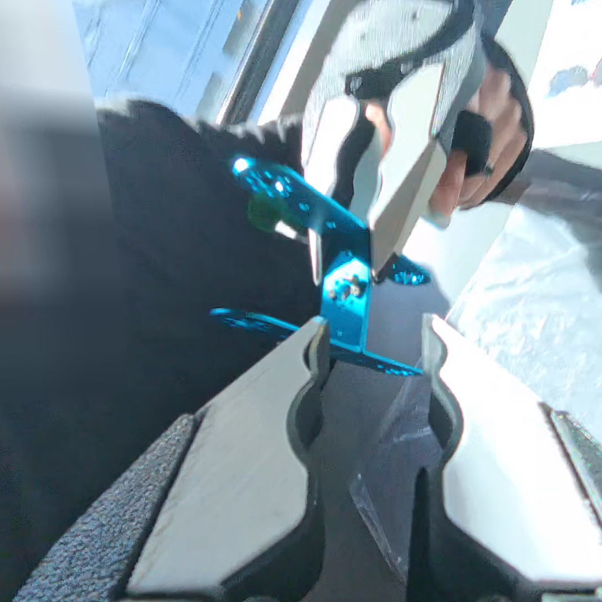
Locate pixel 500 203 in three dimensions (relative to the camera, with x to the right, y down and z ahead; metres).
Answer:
(0.165, -0.077, 0.361)

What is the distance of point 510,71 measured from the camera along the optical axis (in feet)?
0.832

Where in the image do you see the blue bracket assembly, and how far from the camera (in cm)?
[345,294], 20.6 cm

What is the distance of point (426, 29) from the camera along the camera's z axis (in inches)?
8.80

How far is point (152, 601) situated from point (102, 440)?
0.351m

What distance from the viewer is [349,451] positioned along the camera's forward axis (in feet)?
1.267

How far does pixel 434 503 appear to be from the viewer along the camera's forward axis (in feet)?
0.219

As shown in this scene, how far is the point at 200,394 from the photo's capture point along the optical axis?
17.03 inches

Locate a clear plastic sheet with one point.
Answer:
(572, 323)

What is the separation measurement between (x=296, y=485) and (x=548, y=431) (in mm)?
50

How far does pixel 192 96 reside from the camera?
76.49 inches

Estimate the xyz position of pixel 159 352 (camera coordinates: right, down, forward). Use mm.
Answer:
(-119, 52, 423)

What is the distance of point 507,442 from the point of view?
0.077 m

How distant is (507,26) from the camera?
42.3 centimetres
